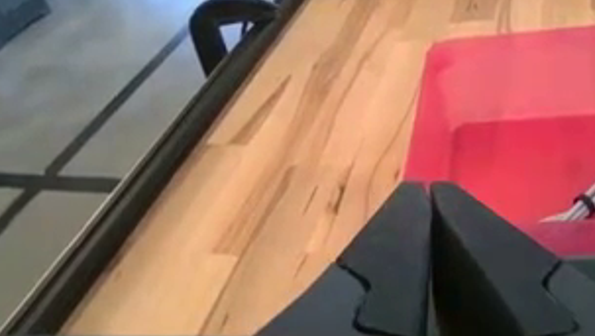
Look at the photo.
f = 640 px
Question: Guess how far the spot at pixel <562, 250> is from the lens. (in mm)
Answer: 295

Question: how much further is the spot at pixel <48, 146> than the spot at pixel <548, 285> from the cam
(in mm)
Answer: 2591

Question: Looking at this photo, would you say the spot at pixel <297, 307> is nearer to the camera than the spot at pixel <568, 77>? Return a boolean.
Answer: true

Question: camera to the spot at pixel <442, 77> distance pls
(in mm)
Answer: 470

